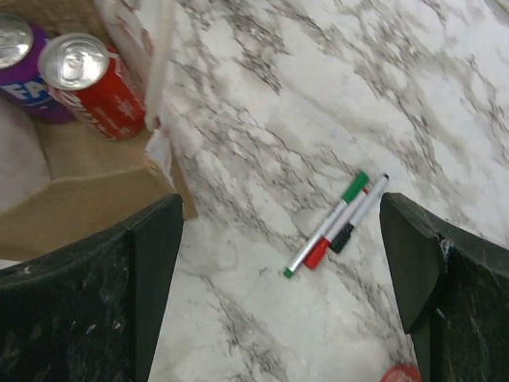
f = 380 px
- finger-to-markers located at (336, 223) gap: 10 in
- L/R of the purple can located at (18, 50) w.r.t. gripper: left
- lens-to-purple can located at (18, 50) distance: 12 in
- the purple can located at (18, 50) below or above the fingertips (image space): above
